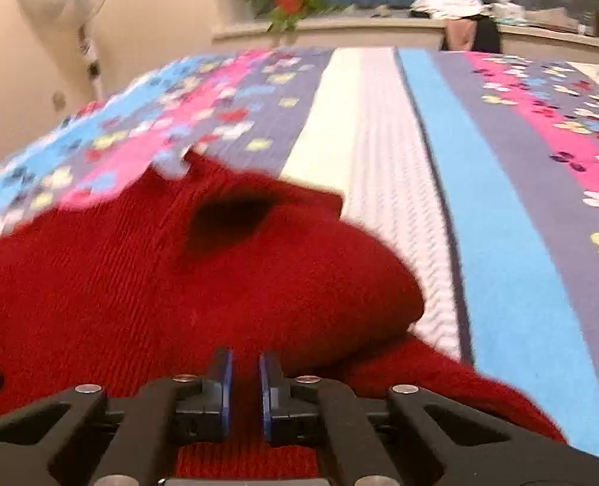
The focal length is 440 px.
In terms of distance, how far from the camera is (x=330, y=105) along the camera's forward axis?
2.673 feet

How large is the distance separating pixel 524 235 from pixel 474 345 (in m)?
0.18

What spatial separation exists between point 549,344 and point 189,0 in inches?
78.33

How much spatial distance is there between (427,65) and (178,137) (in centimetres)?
74.4

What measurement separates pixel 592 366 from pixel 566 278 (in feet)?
0.36

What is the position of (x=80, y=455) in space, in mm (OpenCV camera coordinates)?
(-38, 38, 65)

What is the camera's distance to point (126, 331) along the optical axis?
12.17 inches

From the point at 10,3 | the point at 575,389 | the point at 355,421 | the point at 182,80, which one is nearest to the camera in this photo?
the point at 355,421

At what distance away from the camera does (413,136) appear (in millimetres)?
663

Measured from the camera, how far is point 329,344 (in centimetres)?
23.9

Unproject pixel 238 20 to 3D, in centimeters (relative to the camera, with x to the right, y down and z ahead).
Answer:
(-28.1, -111.6, 200.1)

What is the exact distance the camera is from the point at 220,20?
1834 mm

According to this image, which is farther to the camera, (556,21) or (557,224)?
(556,21)

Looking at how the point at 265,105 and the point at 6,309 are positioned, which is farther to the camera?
the point at 265,105

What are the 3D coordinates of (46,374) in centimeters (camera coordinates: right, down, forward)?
(-17.9, 9.5, 26.9)

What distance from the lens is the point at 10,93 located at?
5.023 feet

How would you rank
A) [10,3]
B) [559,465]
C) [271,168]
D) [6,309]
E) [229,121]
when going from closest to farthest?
[559,465] → [6,309] → [271,168] → [229,121] → [10,3]

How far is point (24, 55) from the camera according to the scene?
1577 millimetres

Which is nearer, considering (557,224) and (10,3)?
(557,224)

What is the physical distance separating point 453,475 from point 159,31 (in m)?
2.15

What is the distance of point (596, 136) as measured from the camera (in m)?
0.68

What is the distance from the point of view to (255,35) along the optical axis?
1.82 metres

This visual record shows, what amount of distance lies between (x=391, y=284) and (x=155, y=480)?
215 millimetres
